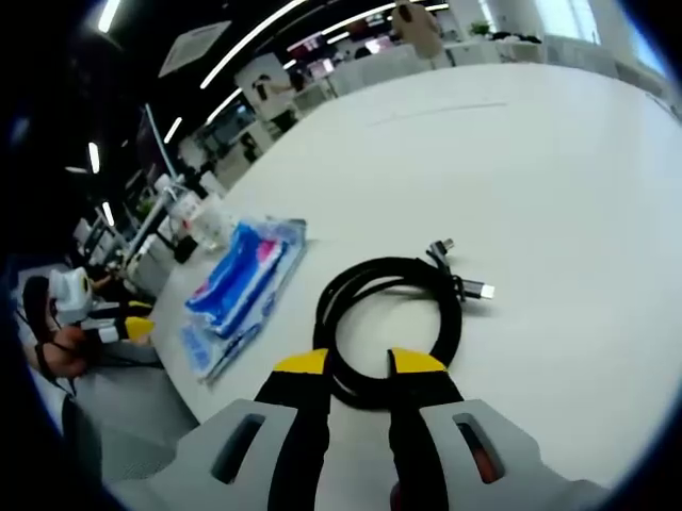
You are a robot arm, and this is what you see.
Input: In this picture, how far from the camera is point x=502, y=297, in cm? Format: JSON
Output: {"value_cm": 12.1}
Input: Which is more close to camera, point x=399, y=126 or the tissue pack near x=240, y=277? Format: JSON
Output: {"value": "tissue pack near x=240, y=277"}
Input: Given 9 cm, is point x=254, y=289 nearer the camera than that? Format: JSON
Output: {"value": false}
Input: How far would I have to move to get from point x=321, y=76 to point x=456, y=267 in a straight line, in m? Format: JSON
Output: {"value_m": 3.900}
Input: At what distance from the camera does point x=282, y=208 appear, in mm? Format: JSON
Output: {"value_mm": 343}
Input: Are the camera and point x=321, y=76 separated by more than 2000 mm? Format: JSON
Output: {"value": true}
